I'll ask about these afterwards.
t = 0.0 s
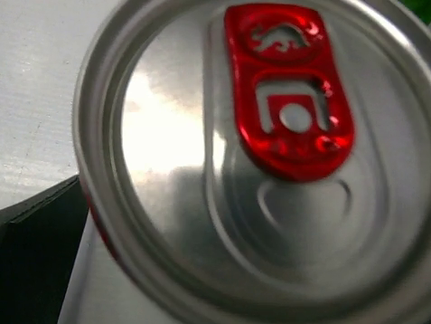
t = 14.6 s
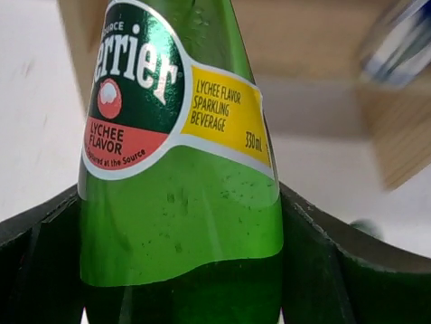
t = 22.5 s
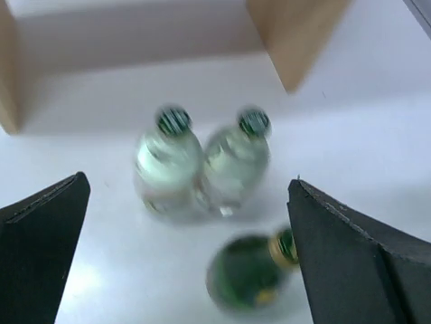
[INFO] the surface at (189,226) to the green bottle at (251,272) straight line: 5.6 inches
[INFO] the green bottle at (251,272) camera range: 11.2 inches
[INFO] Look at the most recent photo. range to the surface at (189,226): 16.3 inches
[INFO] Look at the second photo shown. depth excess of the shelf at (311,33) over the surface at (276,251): 7.7 inches
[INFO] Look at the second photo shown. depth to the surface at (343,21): 12.4 inches
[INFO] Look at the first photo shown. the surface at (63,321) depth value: 5.8 inches
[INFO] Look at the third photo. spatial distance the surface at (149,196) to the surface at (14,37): 12.9 inches
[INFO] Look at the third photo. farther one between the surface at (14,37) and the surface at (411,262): the surface at (14,37)
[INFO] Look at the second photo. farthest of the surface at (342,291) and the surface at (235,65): the surface at (235,65)
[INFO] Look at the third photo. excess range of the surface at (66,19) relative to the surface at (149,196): 6.7 inches
